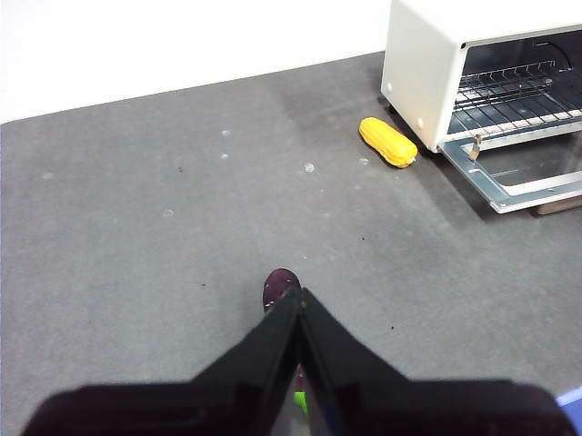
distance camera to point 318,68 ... 89.0 cm
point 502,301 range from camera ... 47.0 cm
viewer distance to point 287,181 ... 63.8 cm
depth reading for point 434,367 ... 42.0 cm
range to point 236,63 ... 85.7 cm
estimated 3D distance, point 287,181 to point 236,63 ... 36.1 cm
